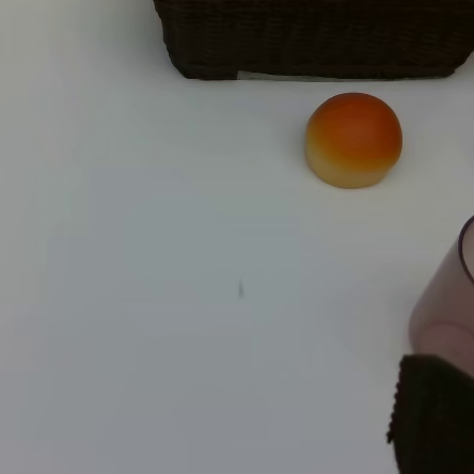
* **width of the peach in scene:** 6.5 cm
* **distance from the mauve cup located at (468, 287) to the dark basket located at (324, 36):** 23.8 cm
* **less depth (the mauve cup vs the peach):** the mauve cup
